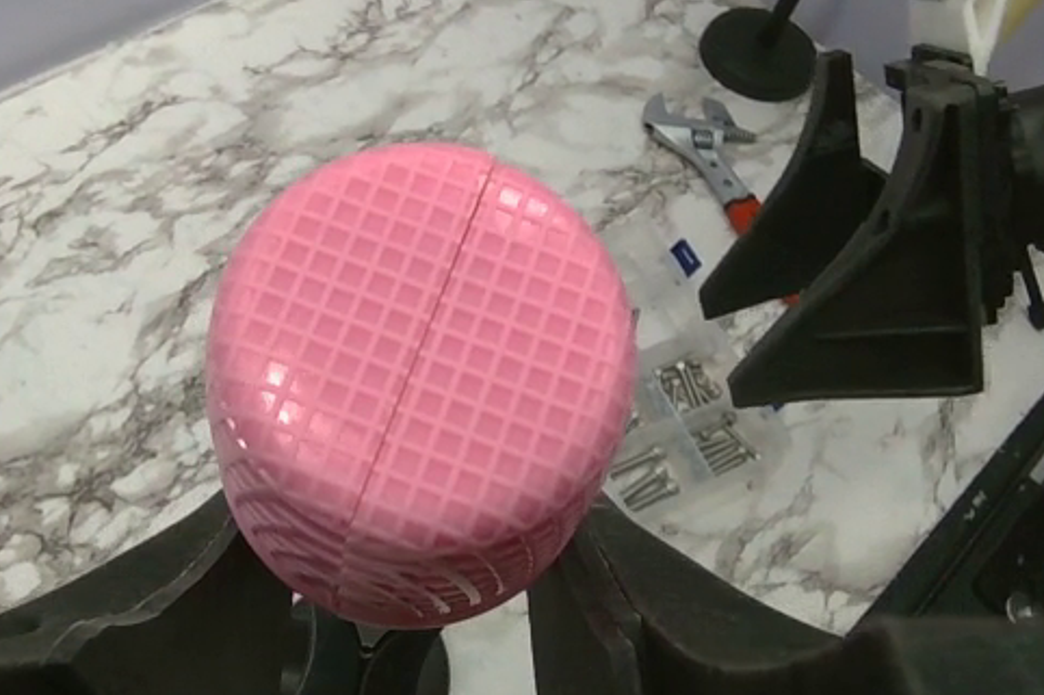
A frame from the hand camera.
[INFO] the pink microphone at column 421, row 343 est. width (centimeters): 4.1
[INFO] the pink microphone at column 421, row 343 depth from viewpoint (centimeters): 7.9
